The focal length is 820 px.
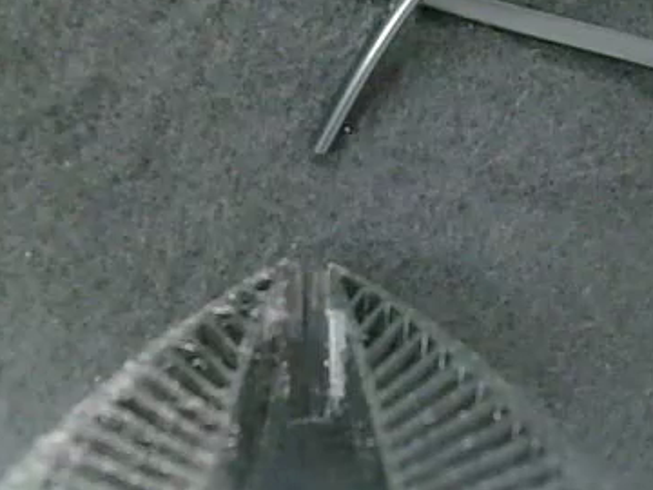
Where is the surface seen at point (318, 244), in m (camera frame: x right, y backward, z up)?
(-0.001, -0.148, 0.000)

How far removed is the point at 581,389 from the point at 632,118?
0.05m

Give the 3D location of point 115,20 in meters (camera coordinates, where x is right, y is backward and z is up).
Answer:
(-0.037, -0.144, 0.039)

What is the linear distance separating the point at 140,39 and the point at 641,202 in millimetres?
98

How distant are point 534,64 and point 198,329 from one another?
8.0 cm

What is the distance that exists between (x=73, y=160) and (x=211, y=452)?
2.59 inches

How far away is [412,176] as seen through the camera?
0.15 metres

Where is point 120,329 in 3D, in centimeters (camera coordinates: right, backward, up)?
(-3.5, -14.5, -1.4)

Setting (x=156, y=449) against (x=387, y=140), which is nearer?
(x=156, y=449)

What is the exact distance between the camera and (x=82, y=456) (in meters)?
0.10

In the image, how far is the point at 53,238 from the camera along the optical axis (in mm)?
144

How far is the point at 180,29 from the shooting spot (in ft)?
0.48

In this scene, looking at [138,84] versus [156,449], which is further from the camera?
[138,84]

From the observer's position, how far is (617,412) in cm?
15.4

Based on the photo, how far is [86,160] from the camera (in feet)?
0.47

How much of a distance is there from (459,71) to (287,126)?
0.03 m

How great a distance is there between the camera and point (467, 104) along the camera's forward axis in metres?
0.15

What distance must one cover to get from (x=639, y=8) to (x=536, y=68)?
2.5cm

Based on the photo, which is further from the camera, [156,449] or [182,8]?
[182,8]

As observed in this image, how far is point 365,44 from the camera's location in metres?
0.14

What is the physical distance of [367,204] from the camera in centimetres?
14.9
